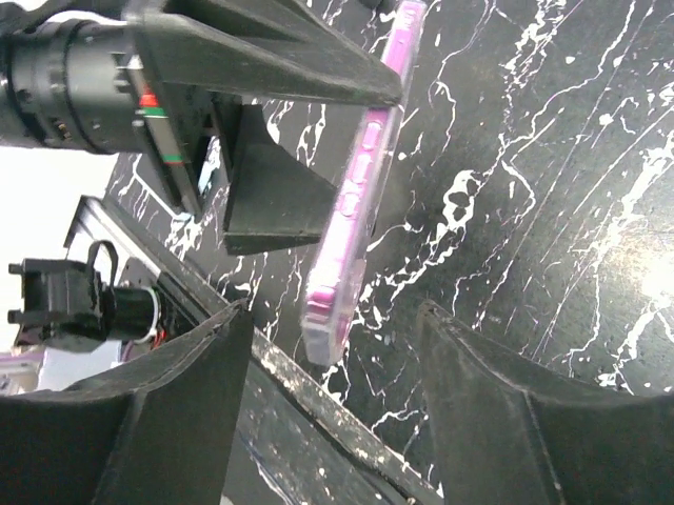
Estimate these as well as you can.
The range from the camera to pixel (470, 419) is 9 centimetres.
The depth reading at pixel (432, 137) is 31 centimetres.
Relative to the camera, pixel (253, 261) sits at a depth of 41 centimetres.
